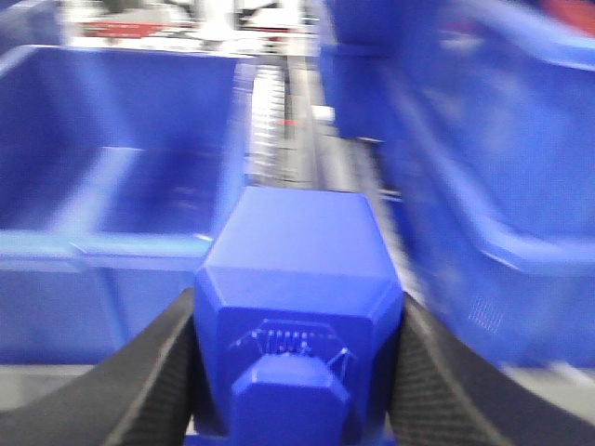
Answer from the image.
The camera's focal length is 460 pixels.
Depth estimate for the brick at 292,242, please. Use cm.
Along the camera's viewing axis, the brick at 292,242 is 11.5 centimetres out.
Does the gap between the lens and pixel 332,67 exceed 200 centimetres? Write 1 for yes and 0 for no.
0
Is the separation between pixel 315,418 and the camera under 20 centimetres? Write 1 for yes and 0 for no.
1
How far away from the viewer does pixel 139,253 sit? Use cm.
The range from the camera to pixel 139,253 is 34.5 centimetres.
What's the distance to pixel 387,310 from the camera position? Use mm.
The distance from the camera to pixel 387,310 is 96 millimetres.
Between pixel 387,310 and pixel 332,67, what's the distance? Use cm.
Between pixel 387,310 and pixel 332,67, the distance is 75.0 centimetres.
